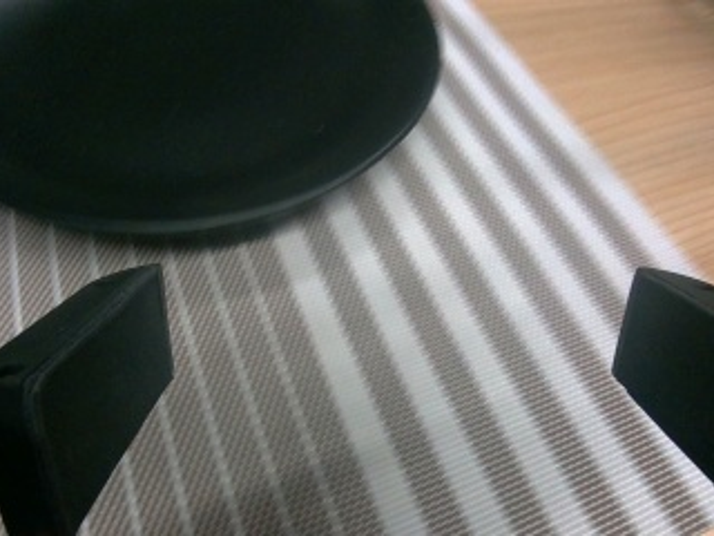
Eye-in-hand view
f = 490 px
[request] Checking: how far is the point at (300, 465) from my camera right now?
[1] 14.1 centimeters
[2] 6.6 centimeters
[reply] 1
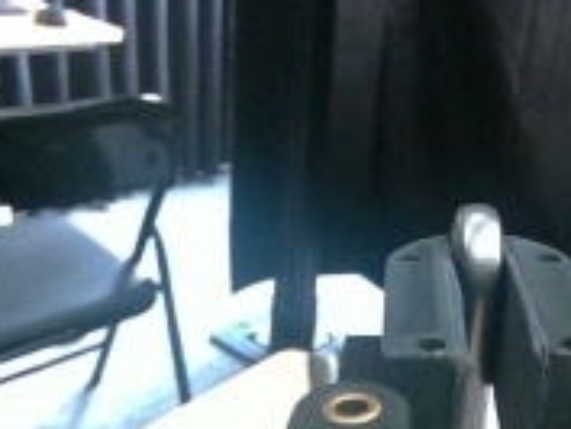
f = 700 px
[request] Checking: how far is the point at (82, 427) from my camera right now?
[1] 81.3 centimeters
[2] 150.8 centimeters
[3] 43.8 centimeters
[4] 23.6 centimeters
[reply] 2
